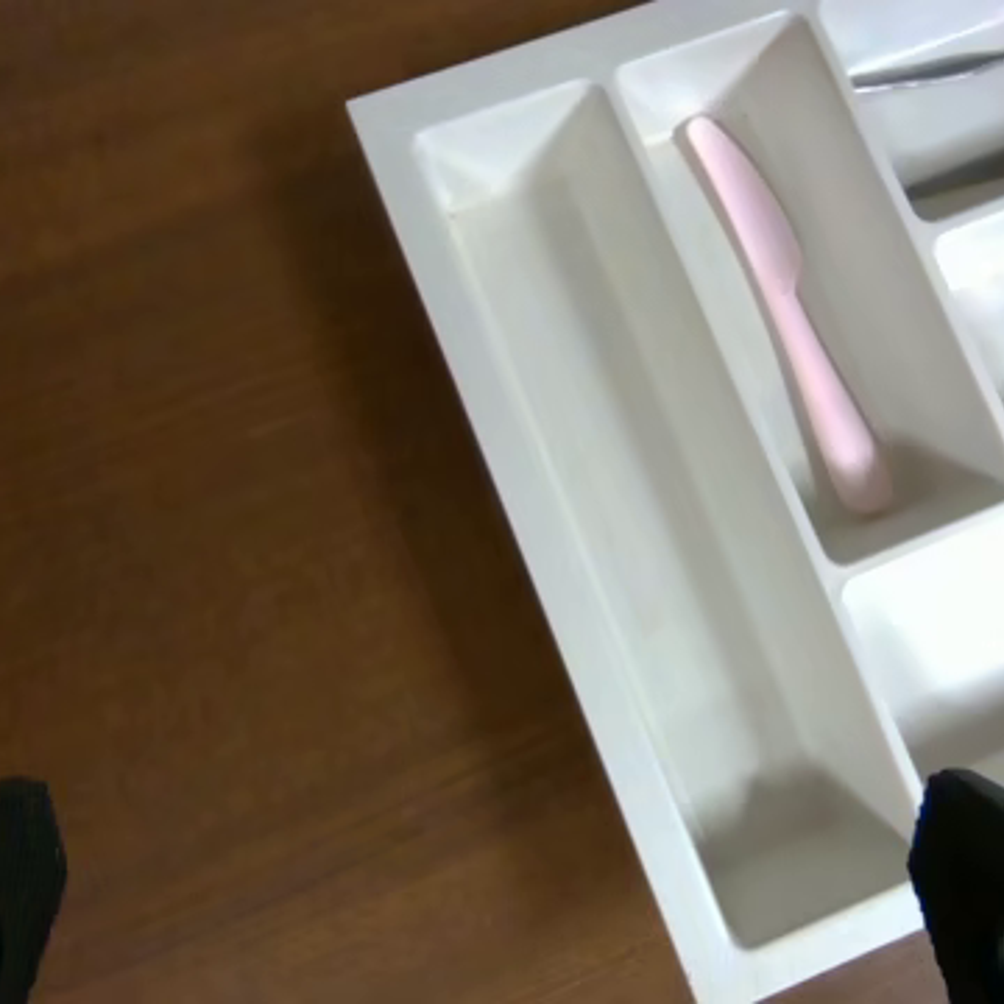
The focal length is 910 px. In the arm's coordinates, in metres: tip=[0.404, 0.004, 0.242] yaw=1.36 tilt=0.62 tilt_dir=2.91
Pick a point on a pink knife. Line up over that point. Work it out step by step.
Pink knife: at (754, 213)
Spot straight below the gripper: (480, 704)
Gap right in the picture ≈ 0.110 m
Gap up in the picture ≈ 0.197 m
Picture right, in the arm's axes = (cos(yaw), sin(yaw)) = (cos(1.36), sin(1.36)) = (0.209, 0.978)
Picture up, in the arm's axes = (-sin(yaw), cos(yaw)) = (-0.978, 0.209)
Move = gap right × picture right + gap up × picture up = 0.110 × (0.209, 0.978) + 0.197 × (-0.978, 0.209) = (-0.170, 0.149) m
Goal = tip + move = (0.404, 0.004) + (-0.170, 0.149) = (0.234, 0.153) m
Length of the move = √((-0.170)² + 0.149²) = 0.226 m
Lined up before the move (within 0.02 m)? 0.226 ≥ 0.02, so no
